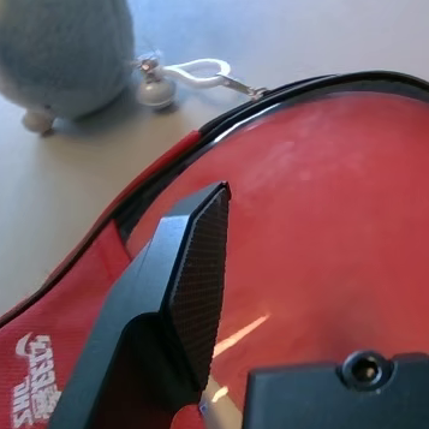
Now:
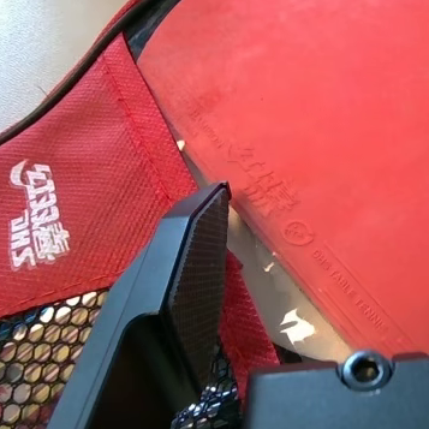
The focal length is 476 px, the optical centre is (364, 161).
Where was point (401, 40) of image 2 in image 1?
[331, 212]
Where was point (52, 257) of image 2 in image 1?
[47, 416]
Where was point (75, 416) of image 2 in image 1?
on the gripper
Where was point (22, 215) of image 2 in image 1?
[23, 381]
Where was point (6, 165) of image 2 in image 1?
[13, 338]
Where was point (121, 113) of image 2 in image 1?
[111, 284]
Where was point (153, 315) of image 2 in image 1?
on the gripper
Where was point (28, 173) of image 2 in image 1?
[31, 344]
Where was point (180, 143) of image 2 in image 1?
hidden
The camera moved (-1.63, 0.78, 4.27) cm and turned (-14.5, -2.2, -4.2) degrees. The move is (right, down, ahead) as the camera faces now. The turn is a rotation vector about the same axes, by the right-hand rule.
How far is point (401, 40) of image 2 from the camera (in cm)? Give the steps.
Same point in image 1: (331, 212)
Lens distortion: small
Corrected for the turn = (331, 212) rotated by (14.5, 2.2, 4.2) degrees = (350, 89)
Parallax in x = 350 - 401 = -51 px
Pixels from centre = 350 - 364 = -14 px
Depth = (focal length * move right - pixels from centre * move ahead) / parallax = (476 * (-1.63) - (-14) * 4.27) / (-51) = (-775.88 - (-59.78)) / (-51) = -716.1 / (-51) = 14.0 cm
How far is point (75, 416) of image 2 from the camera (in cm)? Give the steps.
Same point in image 1: it moves with the camera, so can't triangulate
Estimated depth ~ 6.0 cm
